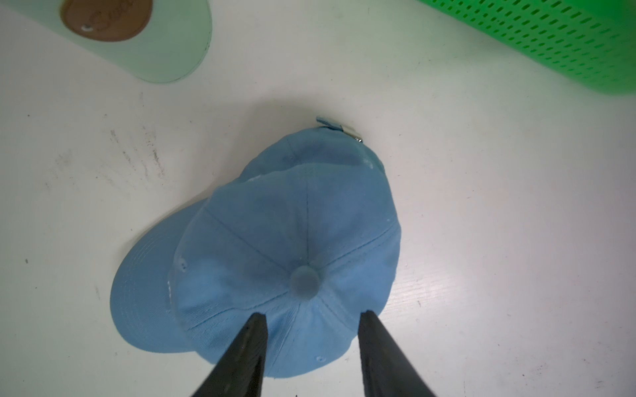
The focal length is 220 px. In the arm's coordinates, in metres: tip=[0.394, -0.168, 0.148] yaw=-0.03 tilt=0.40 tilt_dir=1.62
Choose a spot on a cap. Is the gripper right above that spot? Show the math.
Cap: at (286, 248)
Going straight down, the gripper lands at: (315, 298)
Error right in the picture ≈ -0.016 m
Error up in the picture ≈ 0.023 m
Picture right, in the arm's axes = (cos(yaw), sin(yaw)) = (cos(-0.03), sin(-0.03)) = (1.000, -0.030)
Picture up, in the arm's axes = (-sin(yaw), cos(yaw)) = (0.030, 1.000)
Move = error right × picture right + error up × picture up = -0.016 × (1.000, -0.030) + 0.023 × (0.030, 1.000) = (-0.015, 0.023) m
New position = tip + move = (0.394, -0.168) + (-0.015, 0.023) = (0.379, -0.145) m
Distance to move = √((-0.015)² + 0.023²) = 0.027 m
Lined up (within 0.02 m)? 0.027 ≥ 0.02, so no
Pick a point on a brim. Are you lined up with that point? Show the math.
Brim: at (144, 320)
Going straight down, the gripper lands at: (315, 298)
Error right in the picture ≈ -0.189 m
Error up in the picture ≈ -0.084 m
Picture right, in the arm's axes = (cos(yaw), sin(yaw)) = (cos(-0.03), sin(-0.03)) = (1.000, -0.030)
Picture up, in the arm's axes = (-sin(yaw), cos(yaw)) = (0.030, 1.000)
Move = error right × picture right + error up × picture up = -0.189 × (1.000, -0.030) + (-0.084) × (0.030, 1.000) = (-0.192, -0.078) m
New position = tip + move = (0.394, -0.168) + (-0.192, -0.078) = (0.202, -0.246) m
Distance to move = √((-0.192)² + (-0.078)²) = 0.207 m
Lined up (within 0.02 m)? 0.207 ≥ 0.02, so no
